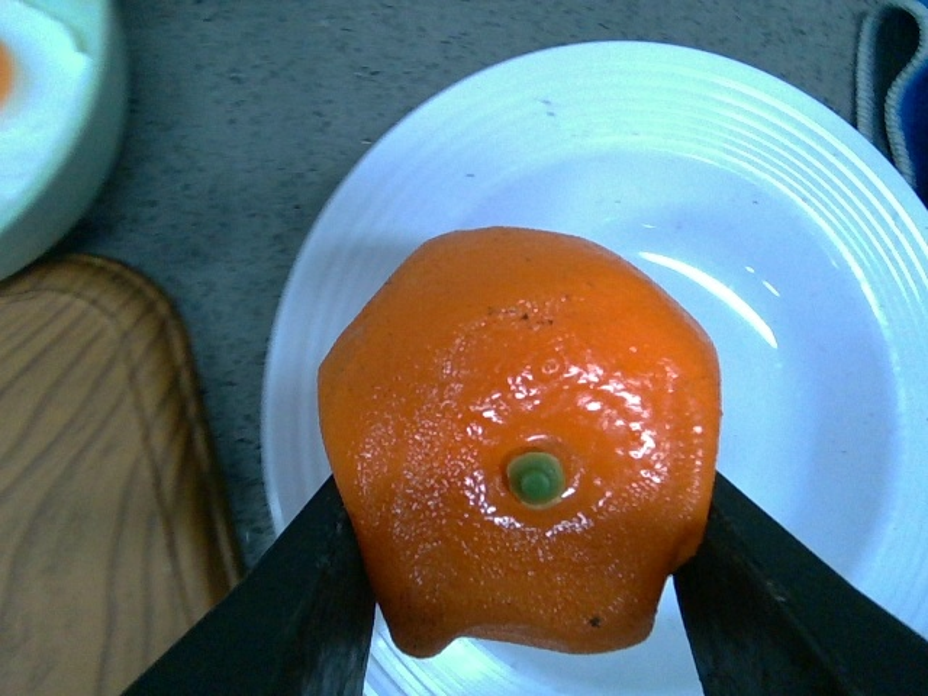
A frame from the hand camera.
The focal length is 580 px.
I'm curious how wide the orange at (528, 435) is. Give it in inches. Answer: 2.1 inches or so.
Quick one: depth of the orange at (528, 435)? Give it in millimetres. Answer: 75 millimetres from the camera.
